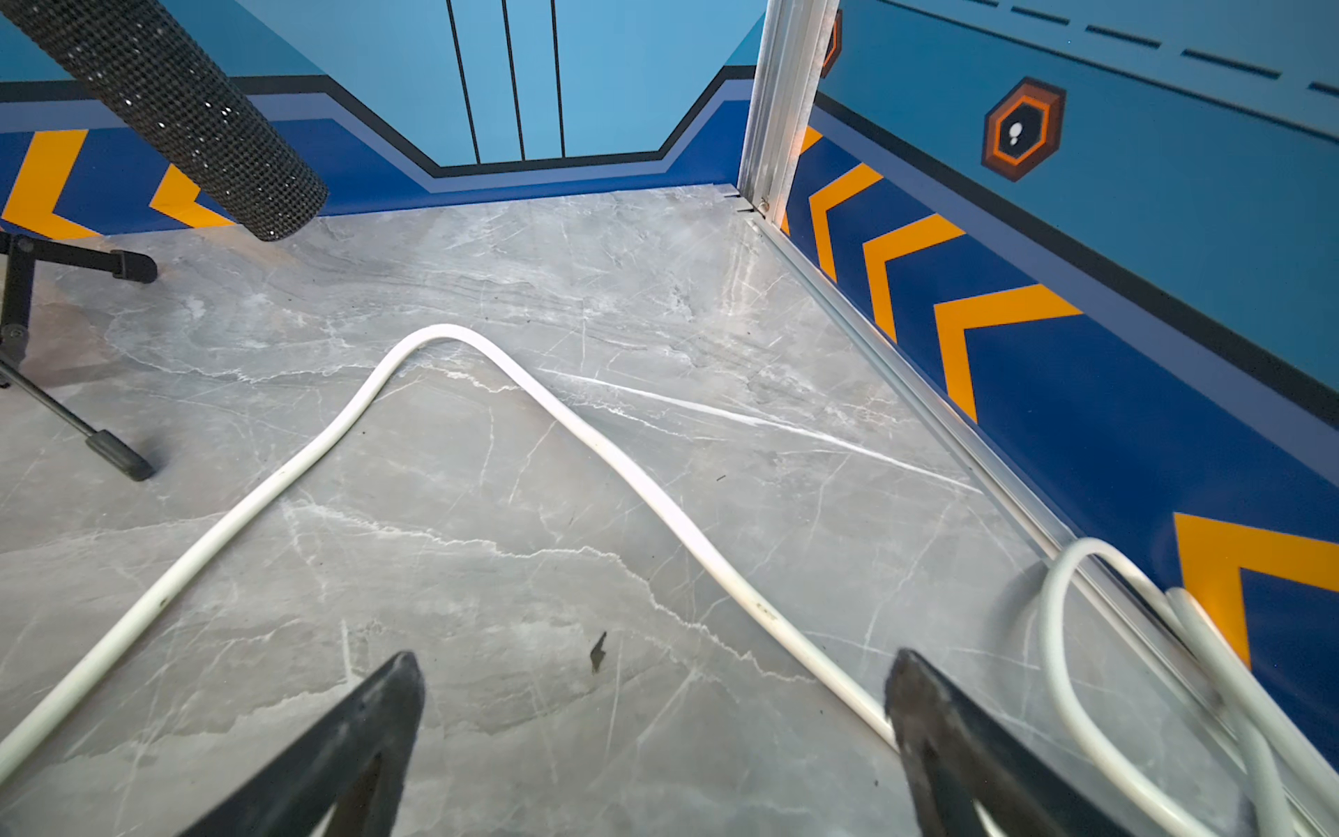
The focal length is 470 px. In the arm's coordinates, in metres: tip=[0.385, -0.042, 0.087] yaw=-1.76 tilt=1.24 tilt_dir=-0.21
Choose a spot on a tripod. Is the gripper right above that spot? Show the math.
Tripod: pixel (127, 266)
Going straight down, the gripper lands at: (644, 759)
Error right in the image ~ -0.310 m
Error up in the image ~ 0.217 m
Image right, in the arm's axes = (cos(yaw), sin(yaw)) = (cos(-1.76), sin(-1.76)) = (-0.188, -0.982)
Image up, in the arm's axes = (-sin(yaw), cos(yaw)) = (0.982, -0.188)
Move = error right * image right + error up * image up = -0.310 * (-0.188, -0.982) + 0.217 * (0.982, -0.188) = (0.271, 0.264) m
Goal = tip + move = (0.385, -0.042) + (0.271, 0.264) = (0.656, 0.222) m
Length of the move = sqrt(0.271**2 + 0.264**2) = 0.378 m
Lined up (within 0.02 m)? 0.378 >= 0.02, so no
